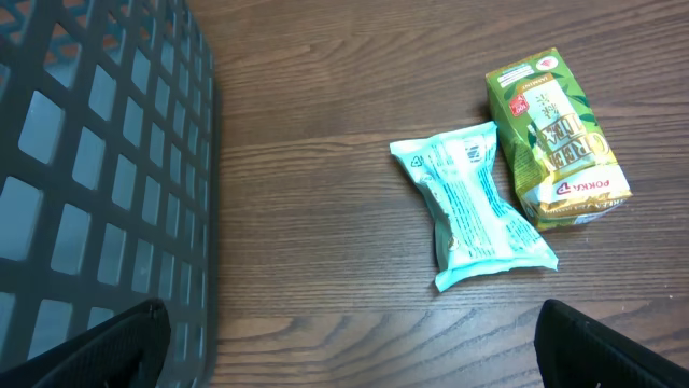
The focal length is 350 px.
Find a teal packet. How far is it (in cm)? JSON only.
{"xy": [489, 243], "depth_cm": 23.7}
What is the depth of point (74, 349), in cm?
6.5
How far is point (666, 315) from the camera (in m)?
0.23
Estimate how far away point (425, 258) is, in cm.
27.6
